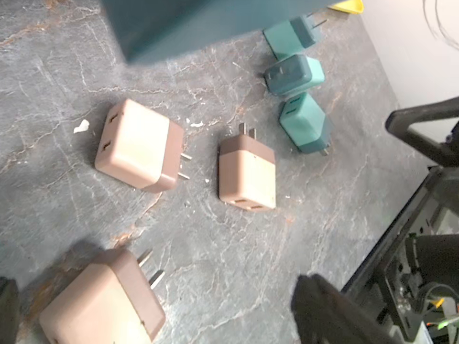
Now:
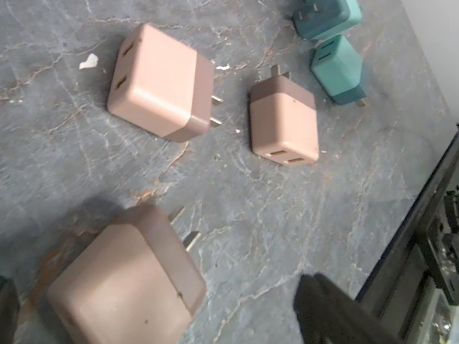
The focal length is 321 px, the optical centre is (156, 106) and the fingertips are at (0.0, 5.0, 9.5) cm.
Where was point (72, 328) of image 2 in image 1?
out of view
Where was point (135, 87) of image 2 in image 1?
[116, 153]
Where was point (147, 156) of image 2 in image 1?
[125, 204]
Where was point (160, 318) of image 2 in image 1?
[125, 341]
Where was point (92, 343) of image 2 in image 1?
out of view
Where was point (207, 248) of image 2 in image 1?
[174, 283]
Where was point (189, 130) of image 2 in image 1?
[160, 185]
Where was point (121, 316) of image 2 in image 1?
[95, 337]
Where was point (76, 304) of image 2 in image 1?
[60, 327]
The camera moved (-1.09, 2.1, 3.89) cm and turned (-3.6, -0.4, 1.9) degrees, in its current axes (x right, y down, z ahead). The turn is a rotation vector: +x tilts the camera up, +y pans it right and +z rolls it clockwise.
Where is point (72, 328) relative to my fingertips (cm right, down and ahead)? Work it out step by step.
In image 1: out of view, so can't triangulate
Estimated depth ≈ 10.2 cm
Right of the camera ≈ -2.7 cm
Down from the camera ≈ 6.6 cm
Offset = (right, down, depth) − fingertips = (-2.7, 6.6, 10.2) − (0.0, 5.0, 9.5) = (-2.7, 1.6, 0.7) cm
Is that point where the fingertips would close? maybe
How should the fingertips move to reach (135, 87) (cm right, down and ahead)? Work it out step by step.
In image 1: (116, 153)
Lens distortion: small, but non-square pixels can throw off triangulation
Estimated depth ≈ 13.6 cm
Right of the camera = (x − centre x) × depth ÷ focal length = (135 − 156) × 13.6 ÷ 321 = -0.9 cm
Down from the camera = (y − centre y) × depth ÷ focal length = (87 − 106) × 13.6 ÷ 321 = -0.8 cm
Offset = (right, down, depth) − fingertips = (-0.9, -0.8, 13.6) − (0.0, 5.0, 9.5) = (-0.9, -5.8, 4.1) cm
Is that point where the fingertips would close? no
